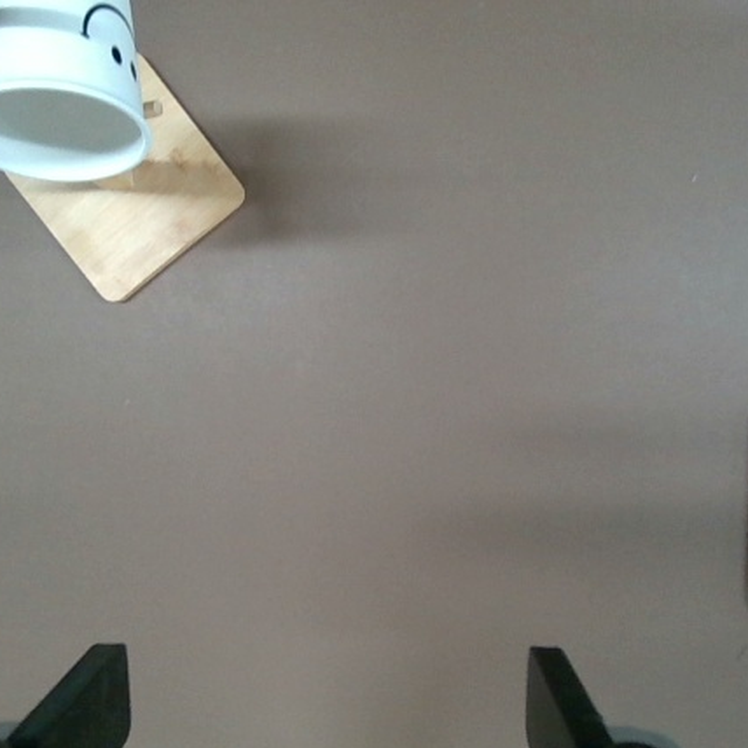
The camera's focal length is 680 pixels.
Query: Tell me the along-axis distance from the gripper's tips to the cup. (in centimetres)
Result: 18.3
Query: lateral delta fingertips to the cup
(in centimetres) Positive means right.
Result: -16.5
Query: how far up or down should you move the gripper, in its own frame, to line up on the cup in centimetres? Positive means up.
Result: 20.4
